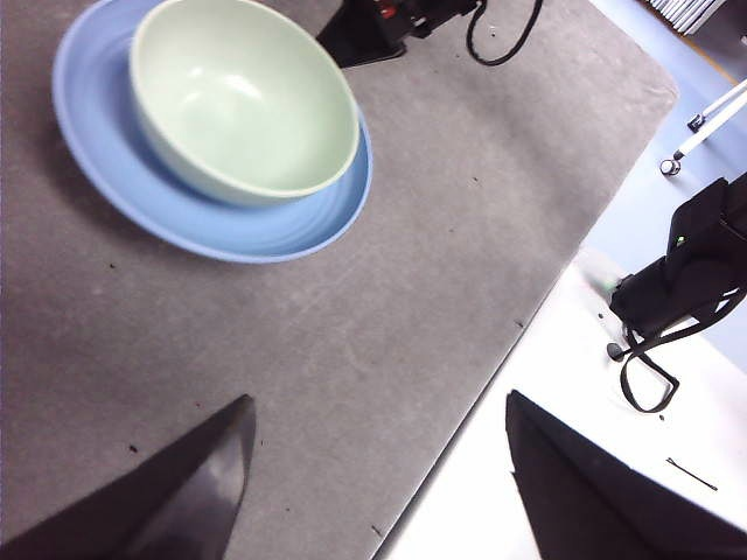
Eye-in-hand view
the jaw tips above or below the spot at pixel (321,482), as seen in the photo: above
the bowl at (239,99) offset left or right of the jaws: 11.9 centimetres to the left
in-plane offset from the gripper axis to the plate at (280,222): 8.0 centimetres to the left, then 3.1 centimetres down
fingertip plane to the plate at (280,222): 29.7 centimetres
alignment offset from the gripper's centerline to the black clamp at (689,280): 25.9 centimetres to the right, then 8.7 centimetres down
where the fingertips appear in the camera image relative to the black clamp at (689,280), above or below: below
